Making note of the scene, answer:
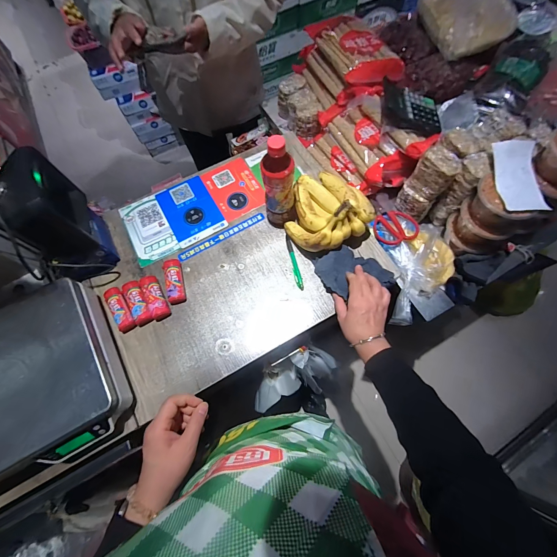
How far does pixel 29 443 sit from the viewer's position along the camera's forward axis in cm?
43.3

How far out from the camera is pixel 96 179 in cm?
196.3

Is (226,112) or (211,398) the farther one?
(211,398)

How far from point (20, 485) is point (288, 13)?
6.781ft

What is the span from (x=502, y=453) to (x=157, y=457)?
1.603 meters

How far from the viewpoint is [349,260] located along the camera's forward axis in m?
0.580

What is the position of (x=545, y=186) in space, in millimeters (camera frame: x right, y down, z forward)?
(545, -189, 561)

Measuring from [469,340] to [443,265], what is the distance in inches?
46.95

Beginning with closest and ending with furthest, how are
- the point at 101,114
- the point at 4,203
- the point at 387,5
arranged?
the point at 4,203 → the point at 387,5 → the point at 101,114

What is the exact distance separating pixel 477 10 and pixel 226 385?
1294 mm

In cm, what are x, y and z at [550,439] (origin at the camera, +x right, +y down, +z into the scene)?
(115.0, 68.1, 117.3)

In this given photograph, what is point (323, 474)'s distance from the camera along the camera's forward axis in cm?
23.8

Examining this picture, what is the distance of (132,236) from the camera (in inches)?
26.07

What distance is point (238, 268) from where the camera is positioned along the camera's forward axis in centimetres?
62.5

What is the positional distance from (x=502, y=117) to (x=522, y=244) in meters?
0.303

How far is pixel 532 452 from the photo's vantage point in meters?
1.187

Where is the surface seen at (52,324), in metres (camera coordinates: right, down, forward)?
(-0.399, 0.082, 0.499)

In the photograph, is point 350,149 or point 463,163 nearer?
point 463,163

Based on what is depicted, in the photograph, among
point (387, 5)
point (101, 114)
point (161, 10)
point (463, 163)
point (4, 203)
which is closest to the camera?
point (4, 203)

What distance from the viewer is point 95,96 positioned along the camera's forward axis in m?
2.085

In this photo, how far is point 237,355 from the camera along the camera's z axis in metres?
0.557

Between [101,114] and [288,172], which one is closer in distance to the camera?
[288,172]

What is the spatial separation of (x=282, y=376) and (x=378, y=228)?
0.470 meters
